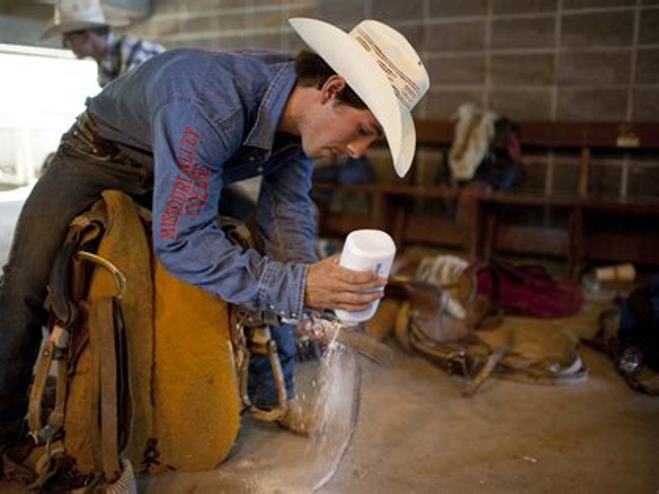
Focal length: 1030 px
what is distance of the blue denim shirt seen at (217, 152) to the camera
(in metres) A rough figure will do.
2.05 metres, roughly.

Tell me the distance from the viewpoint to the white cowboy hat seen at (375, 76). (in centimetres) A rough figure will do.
Its depth is about 196 centimetres.

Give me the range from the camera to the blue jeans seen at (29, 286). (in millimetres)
It's 2186 millimetres away.

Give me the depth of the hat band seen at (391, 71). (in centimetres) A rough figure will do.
About 199 centimetres.

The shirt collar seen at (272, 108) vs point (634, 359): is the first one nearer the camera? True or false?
True.

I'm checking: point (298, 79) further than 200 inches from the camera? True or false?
False.

